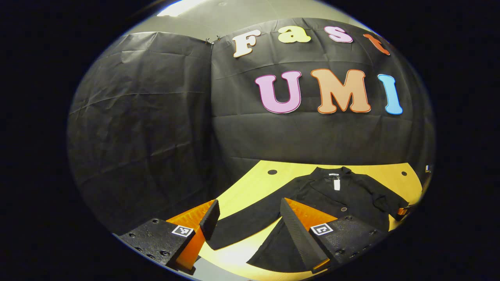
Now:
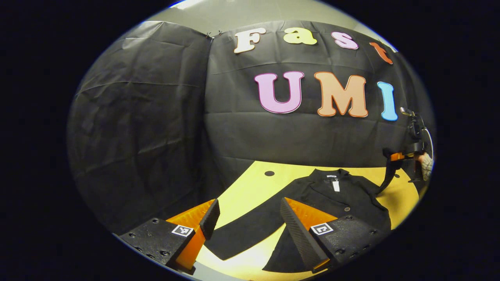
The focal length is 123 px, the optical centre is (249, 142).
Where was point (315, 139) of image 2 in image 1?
[318, 137]
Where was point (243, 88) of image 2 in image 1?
[246, 90]
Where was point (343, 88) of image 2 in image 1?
[342, 84]
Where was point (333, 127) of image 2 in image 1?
[335, 124]
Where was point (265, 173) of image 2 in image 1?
[268, 172]
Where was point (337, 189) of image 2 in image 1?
[337, 188]
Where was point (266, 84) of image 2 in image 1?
[267, 86]
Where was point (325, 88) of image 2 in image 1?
[324, 86]
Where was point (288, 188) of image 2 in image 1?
[287, 186]
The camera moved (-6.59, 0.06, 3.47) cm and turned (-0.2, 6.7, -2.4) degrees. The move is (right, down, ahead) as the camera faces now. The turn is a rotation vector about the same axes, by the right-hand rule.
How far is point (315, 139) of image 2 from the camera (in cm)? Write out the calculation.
Same point in image 1: (318, 137)
Lens distortion: too large to triangulate
Depth by eye ≈ 67.8 cm
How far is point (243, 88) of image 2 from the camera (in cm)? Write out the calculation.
Same point in image 1: (246, 90)
Lens distortion: too large to triangulate
Depth by eye ≈ 79.9 cm
